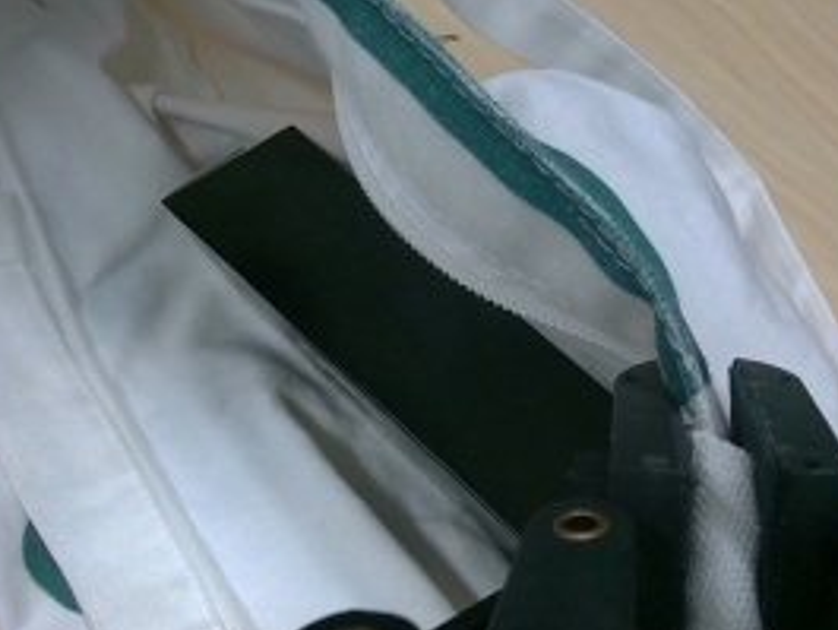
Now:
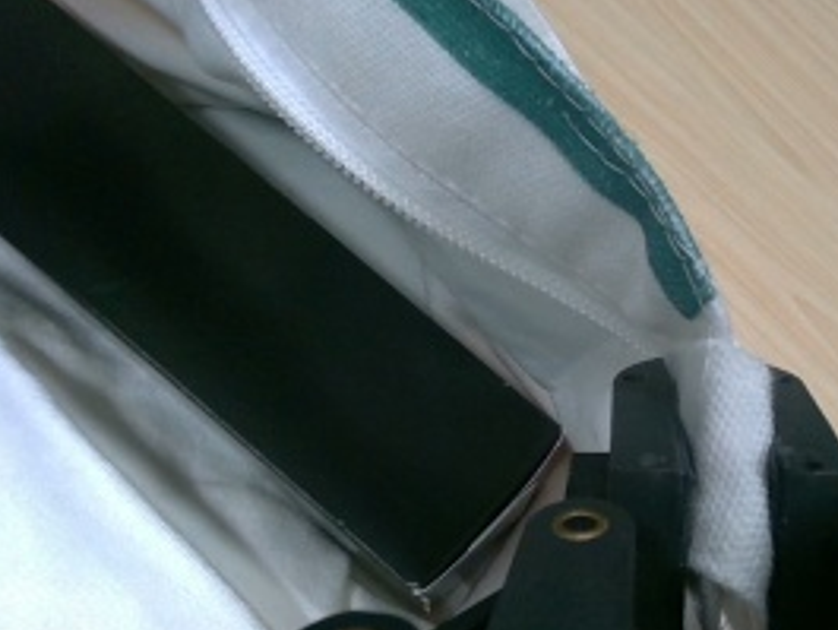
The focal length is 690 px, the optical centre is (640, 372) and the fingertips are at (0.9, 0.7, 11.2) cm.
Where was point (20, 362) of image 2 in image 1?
[295, 421]
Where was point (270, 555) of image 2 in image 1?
[472, 578]
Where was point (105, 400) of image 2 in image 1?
[349, 450]
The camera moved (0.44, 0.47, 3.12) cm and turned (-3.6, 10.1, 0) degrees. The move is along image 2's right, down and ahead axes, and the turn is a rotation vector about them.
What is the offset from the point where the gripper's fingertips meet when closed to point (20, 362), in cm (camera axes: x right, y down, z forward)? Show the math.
In image 1: (295, 421)
Lens distortion: small
Corrected for the turn = (295, 421) rotated by (3.6, -10.1, 0) degrees = (128, 381)
Shift in x = 128 - 20 = 108 px
Pixels from centre = 128 - 640 = -512 px
Depth = (focal length × move right - pixels from centre × move ahead) / shift = (690 × 0.44 - (-512) × 3.12) / 108 = (303.6 - (-1597.44)) / 108 = 1901.04 / 108 = 17.6 cm
Right of the camera ≈ -16.0 cm
Down from the camera ≈ -0.3 cm
Offset = (right, down, depth) - fingertips = (-16.0, -0.3, 17.6) - (0.9, 0.7, 11.2) = (-16.9, -1.0, 6.4) cm
If I closed now, would that point be between the fingertips? no
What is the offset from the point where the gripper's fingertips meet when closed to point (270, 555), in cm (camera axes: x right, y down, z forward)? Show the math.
In image 1: (472, 578)
Lens distortion: small
Corrected for the turn = (472, 578) rotated by (3.6, -10.1, 0) degrees = (340, 542)
Shift in x = 340 - 270 = 70 px
Pixels from centre = 340 - 640 = -300 px
Depth = (focal length × move right - pixels from centre × move ahead) / shift = (690 × 0.44 - (-300) × 3.12) / 70 = (303.6 - (-936)) / 70 = 1239.6 / 70 = 17.7 cm
Right of the camera = (x - centre x) × depth / focal length = (270 - 640) × 17.7 / 690 = -9.5 cm
Down from the camera = (y - centre y) × depth / focal length = (555 - 372) × 17.7 / 690 = 4.7 cm
Offset = (right, down, depth) - fingertips = (-9.5, 4.7, 17.7) - (0.9, 0.7, 11.2) = (-10.4, 4.0, 6.5) cm
If I closed now, would that point be between the fingertips? no
